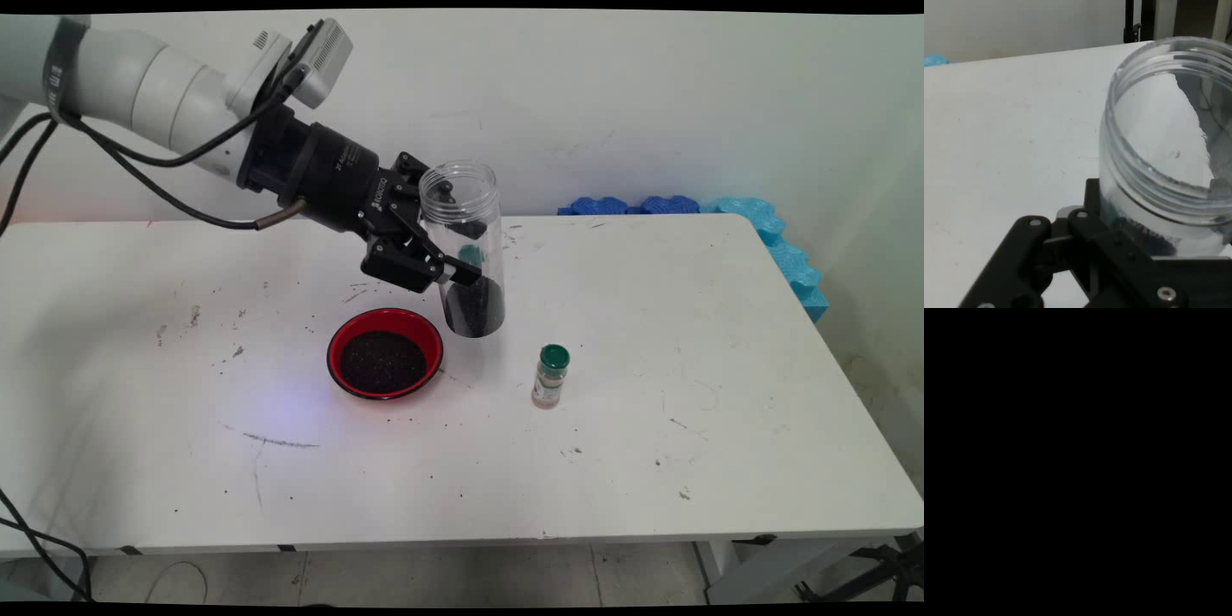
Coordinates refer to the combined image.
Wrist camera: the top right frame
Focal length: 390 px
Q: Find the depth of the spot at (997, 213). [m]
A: Maybe 0.542m.
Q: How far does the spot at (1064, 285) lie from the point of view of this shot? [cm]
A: It's roughly 47.1cm from the lens.
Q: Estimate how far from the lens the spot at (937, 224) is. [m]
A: I'd say 0.540m.
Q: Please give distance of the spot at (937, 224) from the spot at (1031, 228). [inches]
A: approx 17.5in
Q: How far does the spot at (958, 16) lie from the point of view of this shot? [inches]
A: Maybe 37.4in.
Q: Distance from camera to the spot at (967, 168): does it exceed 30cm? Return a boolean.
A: True
